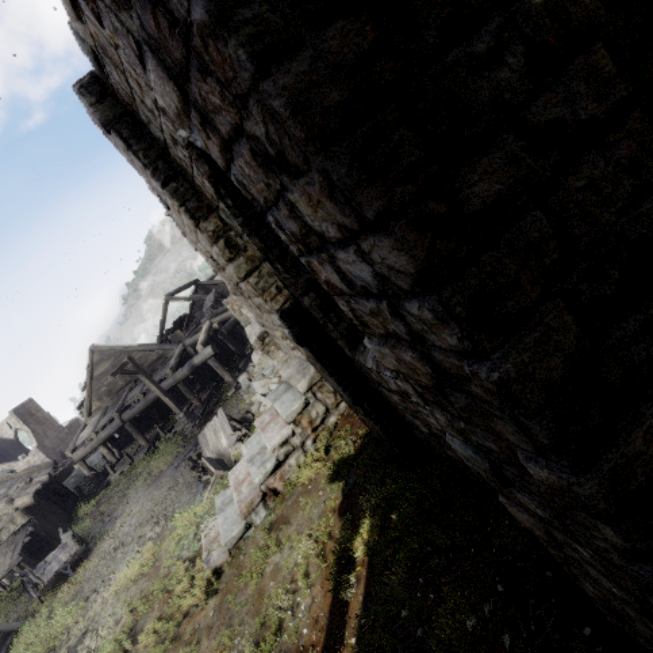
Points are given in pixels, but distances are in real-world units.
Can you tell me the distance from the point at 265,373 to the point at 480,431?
1523 centimetres

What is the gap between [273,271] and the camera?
6057 mm

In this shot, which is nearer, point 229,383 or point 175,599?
point 175,599

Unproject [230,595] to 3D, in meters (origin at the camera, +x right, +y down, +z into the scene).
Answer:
(-1.95, 5.48, 9.11)

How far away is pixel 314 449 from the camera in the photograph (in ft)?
34.4

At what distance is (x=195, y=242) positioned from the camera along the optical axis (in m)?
12.2

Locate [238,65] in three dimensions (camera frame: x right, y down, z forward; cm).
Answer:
(-30, -90, 146)

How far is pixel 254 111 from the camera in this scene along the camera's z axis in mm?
1634

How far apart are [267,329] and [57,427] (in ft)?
132

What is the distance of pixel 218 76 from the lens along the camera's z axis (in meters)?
1.65

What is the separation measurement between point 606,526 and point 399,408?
4.32m

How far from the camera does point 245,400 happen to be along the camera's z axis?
63.2 ft

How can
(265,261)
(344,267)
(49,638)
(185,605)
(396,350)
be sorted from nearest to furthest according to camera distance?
(344,267) < (396,350) < (265,261) < (185,605) < (49,638)

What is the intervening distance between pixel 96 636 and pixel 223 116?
13.9 metres

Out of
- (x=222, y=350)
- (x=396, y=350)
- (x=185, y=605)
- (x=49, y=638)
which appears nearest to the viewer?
(x=396, y=350)

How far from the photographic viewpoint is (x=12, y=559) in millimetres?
20084

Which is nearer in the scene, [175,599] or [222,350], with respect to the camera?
[175,599]

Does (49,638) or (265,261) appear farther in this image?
(49,638)

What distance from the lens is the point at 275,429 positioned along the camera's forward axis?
36.0ft

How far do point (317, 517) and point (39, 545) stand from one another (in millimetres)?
21444

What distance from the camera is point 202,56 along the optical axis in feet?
5.35

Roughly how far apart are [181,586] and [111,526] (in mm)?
10136

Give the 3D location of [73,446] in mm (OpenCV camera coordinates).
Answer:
(-14759, 6982, 25827)
